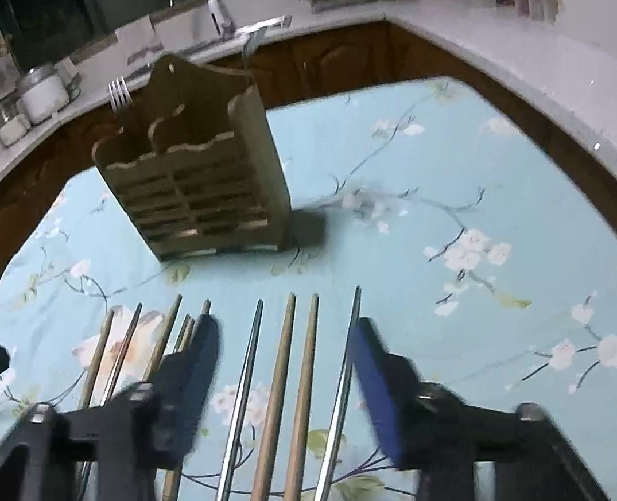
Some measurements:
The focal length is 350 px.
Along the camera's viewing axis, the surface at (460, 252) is twenty-six centimetres out.
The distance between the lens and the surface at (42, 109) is one hundred thirty-five centimetres.
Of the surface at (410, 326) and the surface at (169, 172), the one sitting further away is the surface at (169, 172).
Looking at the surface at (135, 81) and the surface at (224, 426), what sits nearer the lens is the surface at (224, 426).
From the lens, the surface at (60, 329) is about thirty centimetres away.
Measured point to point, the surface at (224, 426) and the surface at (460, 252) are twenty-two centimetres apart.
